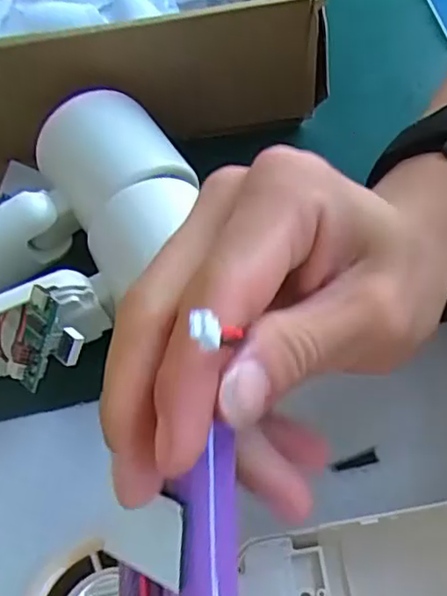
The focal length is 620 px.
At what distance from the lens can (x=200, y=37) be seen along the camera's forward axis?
284 mm

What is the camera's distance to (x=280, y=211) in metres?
0.148

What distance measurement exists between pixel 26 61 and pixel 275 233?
190 mm

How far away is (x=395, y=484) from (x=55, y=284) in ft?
0.509

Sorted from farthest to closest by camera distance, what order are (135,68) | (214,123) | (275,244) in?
(214,123), (135,68), (275,244)

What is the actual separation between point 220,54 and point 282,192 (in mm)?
167

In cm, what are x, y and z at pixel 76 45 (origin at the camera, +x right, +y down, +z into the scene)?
(-6.2, -10.8, 27.9)

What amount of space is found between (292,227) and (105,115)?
0.533 ft

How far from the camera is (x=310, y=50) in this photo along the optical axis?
0.298 meters

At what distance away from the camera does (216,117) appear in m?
0.326

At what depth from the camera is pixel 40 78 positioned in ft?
0.963

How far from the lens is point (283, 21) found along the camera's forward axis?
282mm

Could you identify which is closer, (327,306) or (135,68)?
(327,306)

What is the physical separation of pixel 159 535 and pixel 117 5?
292 mm

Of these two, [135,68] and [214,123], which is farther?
[214,123]

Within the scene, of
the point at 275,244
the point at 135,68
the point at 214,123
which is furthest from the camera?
the point at 214,123

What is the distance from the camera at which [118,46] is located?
28.2 centimetres

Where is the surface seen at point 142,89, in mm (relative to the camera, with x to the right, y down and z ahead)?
(-37, -99, 305)

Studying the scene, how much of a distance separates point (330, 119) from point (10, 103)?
0.525 ft

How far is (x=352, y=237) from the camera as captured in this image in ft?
0.519

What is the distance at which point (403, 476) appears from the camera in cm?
23.9

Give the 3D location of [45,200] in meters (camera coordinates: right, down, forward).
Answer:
(-0.075, -0.041, 0.274)
